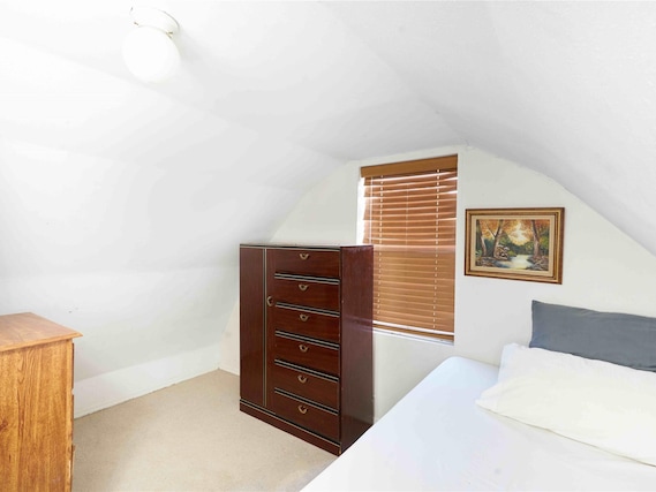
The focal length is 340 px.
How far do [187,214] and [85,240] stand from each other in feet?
1.82

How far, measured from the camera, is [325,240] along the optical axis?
2.72 metres

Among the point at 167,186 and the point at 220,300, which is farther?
the point at 220,300

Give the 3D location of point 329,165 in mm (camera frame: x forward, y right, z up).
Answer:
(2519, 13, 606)

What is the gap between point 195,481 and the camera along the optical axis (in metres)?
1.95

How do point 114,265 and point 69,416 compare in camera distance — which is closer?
point 69,416

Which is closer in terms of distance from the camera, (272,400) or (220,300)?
(272,400)

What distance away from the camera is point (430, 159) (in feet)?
7.31

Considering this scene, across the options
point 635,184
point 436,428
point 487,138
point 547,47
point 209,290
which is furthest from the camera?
point 209,290

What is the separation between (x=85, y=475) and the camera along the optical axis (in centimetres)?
198

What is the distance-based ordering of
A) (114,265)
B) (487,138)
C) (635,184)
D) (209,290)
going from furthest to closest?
(209,290) > (114,265) > (487,138) > (635,184)

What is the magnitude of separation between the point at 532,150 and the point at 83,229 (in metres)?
2.30

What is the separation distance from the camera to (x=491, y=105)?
1.14 meters

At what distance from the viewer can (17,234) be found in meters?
1.72

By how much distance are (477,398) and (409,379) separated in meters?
0.77

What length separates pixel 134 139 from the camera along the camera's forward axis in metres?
1.60

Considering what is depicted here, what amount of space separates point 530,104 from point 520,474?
3.88 ft

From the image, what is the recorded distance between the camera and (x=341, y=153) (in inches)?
93.0

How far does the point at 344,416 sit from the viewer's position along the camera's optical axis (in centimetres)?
214

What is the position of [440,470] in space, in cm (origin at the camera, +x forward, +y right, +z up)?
(112, 39, -76)

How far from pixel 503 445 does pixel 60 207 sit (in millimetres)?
2256

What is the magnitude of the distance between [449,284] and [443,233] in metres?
0.34

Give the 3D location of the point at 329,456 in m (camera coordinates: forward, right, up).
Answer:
(2.14, 0.01, -1.35)
